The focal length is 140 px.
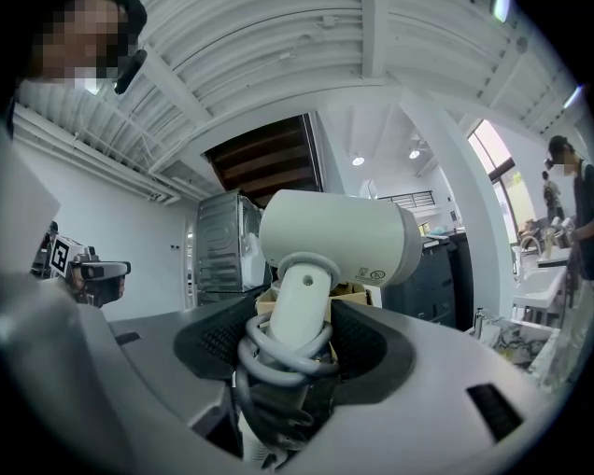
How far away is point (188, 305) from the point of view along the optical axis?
6.816 ft

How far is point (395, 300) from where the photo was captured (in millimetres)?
804

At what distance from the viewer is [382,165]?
18.052ft

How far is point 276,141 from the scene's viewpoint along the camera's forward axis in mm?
1409

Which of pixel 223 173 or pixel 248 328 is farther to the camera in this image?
pixel 223 173

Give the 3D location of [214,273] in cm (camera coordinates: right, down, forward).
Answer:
(-65.2, 29.1, 100.1)

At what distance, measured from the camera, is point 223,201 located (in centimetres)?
110.7

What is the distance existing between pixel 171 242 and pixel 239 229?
2.069 meters

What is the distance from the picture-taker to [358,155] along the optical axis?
16.518ft

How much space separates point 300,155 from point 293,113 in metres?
0.495

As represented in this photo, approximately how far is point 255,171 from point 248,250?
111.5 centimetres

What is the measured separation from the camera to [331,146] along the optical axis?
93.3 cm

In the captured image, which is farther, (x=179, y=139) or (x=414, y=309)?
(x=179, y=139)

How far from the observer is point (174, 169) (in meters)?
1.536

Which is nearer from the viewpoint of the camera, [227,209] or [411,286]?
[411,286]

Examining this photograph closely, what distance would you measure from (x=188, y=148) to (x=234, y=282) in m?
1.555

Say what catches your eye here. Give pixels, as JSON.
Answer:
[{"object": "hair dryer", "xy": [340, 237]}]

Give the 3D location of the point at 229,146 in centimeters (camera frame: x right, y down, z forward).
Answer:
(-84.4, -114.1, 146.3)
